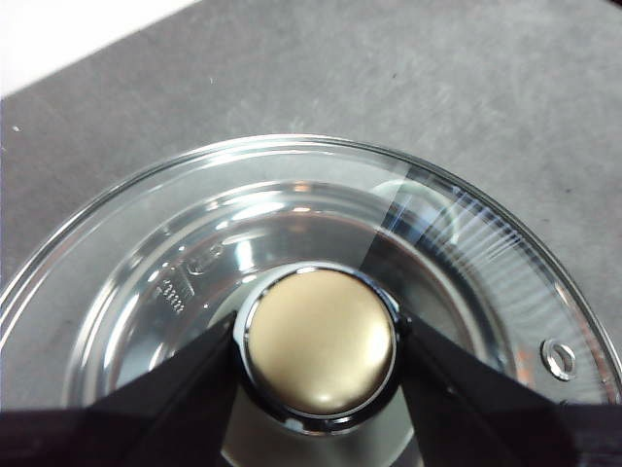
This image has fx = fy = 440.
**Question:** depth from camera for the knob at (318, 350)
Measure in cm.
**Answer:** roughly 10.1 centimetres

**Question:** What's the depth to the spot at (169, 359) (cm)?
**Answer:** roughly 9.8 centimetres

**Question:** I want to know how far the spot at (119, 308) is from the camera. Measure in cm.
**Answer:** roughly 18.8 centimetres

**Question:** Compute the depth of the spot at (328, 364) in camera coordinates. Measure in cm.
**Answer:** roughly 10.0 centimetres

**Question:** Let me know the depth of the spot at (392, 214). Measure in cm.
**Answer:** roughly 22.0 centimetres

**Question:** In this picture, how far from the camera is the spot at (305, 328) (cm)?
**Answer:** roughly 10.4 centimetres

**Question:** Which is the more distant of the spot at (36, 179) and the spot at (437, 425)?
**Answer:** the spot at (36, 179)

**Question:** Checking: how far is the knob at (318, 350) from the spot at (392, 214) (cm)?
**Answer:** roughly 12.9 centimetres

